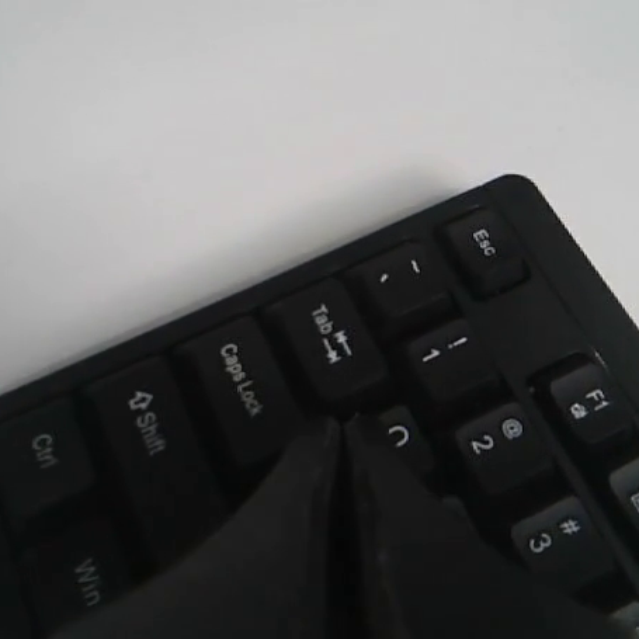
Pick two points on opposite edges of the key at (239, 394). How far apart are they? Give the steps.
True size ~ 1.4 cm
Edge pixels: (212, 409), (280, 373)
Size in pixels = sqrt((280 - 212)**2 + (409 - 373)**2) = 77 px
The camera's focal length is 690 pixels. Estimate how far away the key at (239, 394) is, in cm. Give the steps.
Distance = focal length * true size / size in pixels = 690 * 1.4 / 77 = 12.5 cm
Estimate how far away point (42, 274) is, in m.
0.161
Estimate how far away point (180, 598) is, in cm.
6.2
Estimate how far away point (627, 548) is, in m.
0.122
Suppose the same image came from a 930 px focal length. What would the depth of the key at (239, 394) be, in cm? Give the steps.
Distance = focal length * true size / size in pixels = 930 * 1.4 / 77 = 16.9 cm
